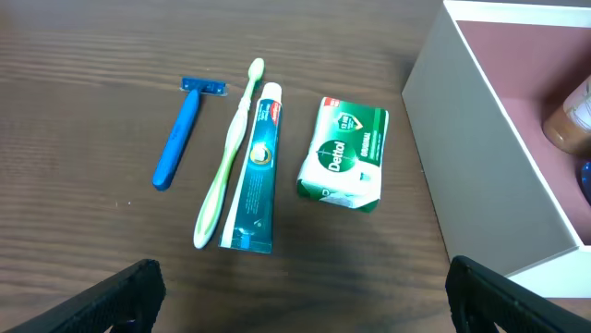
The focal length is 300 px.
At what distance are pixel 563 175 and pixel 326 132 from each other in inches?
8.15

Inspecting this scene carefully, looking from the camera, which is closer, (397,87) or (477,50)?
(477,50)

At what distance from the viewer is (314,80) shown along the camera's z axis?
0.987 ft

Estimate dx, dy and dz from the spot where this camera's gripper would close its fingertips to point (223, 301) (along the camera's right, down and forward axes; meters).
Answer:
(-0.044, 0.048, 0.086)

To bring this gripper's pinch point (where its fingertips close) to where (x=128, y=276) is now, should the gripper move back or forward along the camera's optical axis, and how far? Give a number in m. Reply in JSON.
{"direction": "back", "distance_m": 0.017}

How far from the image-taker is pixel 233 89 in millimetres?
285

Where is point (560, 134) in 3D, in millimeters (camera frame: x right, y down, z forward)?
(228, -28, 257)

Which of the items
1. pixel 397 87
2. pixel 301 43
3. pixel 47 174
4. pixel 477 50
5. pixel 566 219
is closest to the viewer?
pixel 566 219

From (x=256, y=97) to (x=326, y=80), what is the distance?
0.07 m

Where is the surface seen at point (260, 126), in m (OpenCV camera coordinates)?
(-0.029, -0.032, 0.237)

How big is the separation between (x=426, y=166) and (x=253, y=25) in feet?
0.82

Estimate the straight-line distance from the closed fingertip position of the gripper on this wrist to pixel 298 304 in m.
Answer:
0.10

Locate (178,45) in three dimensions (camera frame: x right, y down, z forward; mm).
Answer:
(-128, -130, 319)

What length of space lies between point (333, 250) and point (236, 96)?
0.17 meters

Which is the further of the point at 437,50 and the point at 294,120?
the point at 294,120

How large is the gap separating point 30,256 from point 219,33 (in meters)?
0.27

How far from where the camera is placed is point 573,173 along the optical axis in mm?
252

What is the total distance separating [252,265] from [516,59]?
28.2 cm

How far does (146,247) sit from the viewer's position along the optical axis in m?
0.20

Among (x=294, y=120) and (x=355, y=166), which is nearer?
(x=355, y=166)

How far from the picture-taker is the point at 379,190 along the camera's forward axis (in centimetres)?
20.1

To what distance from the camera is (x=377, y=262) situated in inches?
7.92

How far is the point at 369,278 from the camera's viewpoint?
19.5 cm

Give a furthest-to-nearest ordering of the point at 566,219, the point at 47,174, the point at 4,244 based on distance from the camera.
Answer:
the point at 47,174 > the point at 4,244 > the point at 566,219

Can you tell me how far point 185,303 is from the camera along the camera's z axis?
17.9cm

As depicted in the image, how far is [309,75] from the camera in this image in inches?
11.97

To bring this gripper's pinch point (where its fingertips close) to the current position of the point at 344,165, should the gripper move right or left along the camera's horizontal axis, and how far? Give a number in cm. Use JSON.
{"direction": "right", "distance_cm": 3.3}
